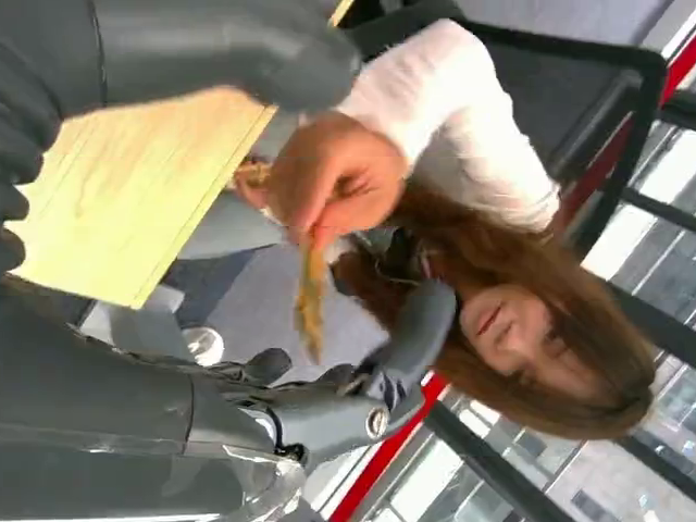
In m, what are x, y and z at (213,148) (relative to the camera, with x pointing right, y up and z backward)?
(-0.162, 0.135, -0.560)

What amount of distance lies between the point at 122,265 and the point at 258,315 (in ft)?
5.336

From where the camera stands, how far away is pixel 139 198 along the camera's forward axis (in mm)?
526

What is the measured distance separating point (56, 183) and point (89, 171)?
0.034 m

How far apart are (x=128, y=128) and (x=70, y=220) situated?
0.381ft

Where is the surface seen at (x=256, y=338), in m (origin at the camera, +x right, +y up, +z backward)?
(-0.443, -0.373, -2.234)

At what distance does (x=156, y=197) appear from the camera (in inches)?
21.24

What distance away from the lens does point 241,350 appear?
7.199 feet

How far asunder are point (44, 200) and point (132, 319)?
3.943 feet

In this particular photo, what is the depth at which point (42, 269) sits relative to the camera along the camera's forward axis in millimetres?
489

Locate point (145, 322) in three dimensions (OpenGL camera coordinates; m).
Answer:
(-0.700, -0.212, -1.583)

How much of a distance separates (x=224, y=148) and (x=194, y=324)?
145.4 cm

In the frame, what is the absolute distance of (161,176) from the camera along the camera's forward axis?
1.739 ft

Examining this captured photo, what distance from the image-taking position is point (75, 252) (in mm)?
506

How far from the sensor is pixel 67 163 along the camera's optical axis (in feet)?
1.473

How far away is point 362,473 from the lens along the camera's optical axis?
136.9 centimetres

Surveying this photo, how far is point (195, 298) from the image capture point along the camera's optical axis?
5.974ft
